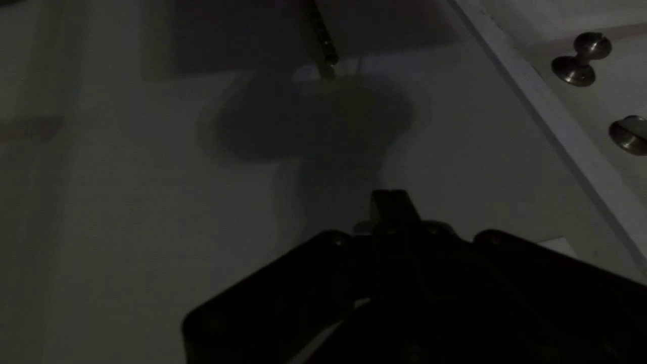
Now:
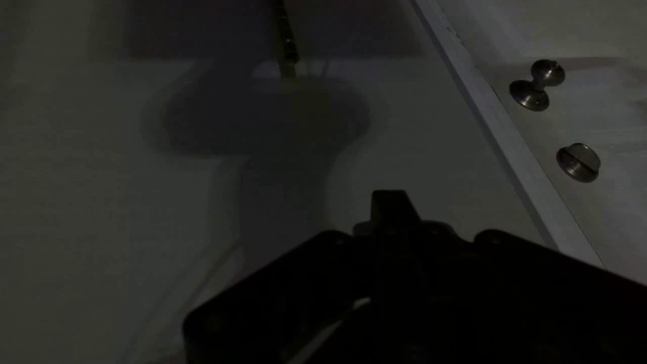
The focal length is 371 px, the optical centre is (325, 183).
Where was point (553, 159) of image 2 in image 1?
[606, 135]
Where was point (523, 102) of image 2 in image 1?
[568, 78]
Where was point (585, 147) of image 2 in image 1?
[640, 119]
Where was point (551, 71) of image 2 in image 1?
[596, 43]
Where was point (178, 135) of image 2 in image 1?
[232, 144]
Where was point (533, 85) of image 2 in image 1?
[576, 60]
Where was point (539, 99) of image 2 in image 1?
[584, 73]
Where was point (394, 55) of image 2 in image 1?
[429, 45]
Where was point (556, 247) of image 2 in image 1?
[618, 225]
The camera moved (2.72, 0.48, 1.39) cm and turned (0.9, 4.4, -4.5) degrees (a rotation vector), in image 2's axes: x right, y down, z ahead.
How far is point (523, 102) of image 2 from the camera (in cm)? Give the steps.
Match in image 1: (568, 78)
Lens distortion: small
Without the rotation = (568, 78) rotated by (-0.9, -4.4, 4.5) degrees = (535, 106)
Disparity in x = 535 - 523 = 12 px
Pixels from centre = 535 - 325 = 210 px
Depth = (focal length * move right - pixels from centre * move ahead) / disparity = (371 * 2.72 - 210 * 1.39) / 12 = (1009.12 - 291.9) / 12 = 717.22 / 12 = 59.8 cm
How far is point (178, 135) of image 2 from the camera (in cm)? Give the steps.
Match in image 1: (232, 144)
Lens distortion: small
Without the rotation = (232, 144) rotated by (-0.9, -4.4, 4.5) degrees = (205, 141)
Disparity in x = 205 - 178 = 27 px
Pixels from centre = 205 - 325 = -120 px
Depth = (focal length * move right - pixels from centre * move ahead) / disparity = (371 * 2.72 - (-120) * 1.39) / 27 = (1009.12 - (-166.8)) / 27 = 1175.92 / 27 = 43.6 cm
